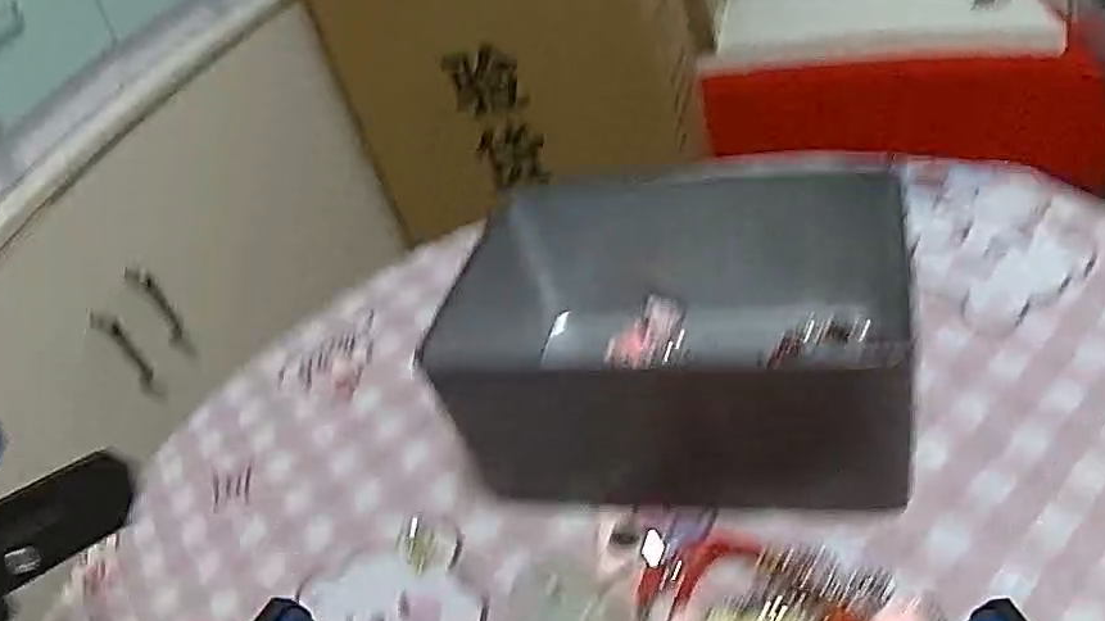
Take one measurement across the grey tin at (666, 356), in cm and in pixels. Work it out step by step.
True size ~ 11.6 cm
Edges: (666, 171), (666, 508)
Apparent size = 508 - 171 = 337 px
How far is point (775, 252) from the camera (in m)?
0.28
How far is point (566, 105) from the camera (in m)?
1.01
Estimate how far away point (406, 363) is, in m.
0.34
